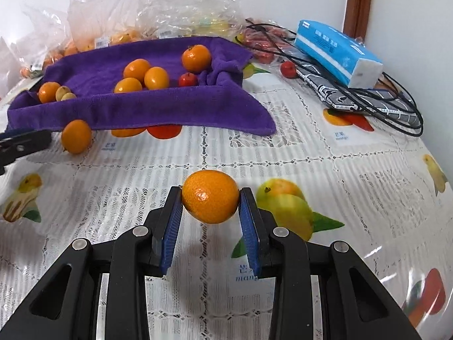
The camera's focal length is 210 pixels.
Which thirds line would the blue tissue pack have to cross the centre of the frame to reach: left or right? left
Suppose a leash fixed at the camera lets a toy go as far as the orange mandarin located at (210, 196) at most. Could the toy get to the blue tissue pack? no
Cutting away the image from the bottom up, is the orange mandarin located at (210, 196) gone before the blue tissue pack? yes
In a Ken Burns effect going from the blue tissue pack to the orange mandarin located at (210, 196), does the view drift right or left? left
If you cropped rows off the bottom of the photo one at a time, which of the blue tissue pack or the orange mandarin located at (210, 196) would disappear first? the orange mandarin
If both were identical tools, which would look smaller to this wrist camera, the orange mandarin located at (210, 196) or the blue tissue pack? the blue tissue pack
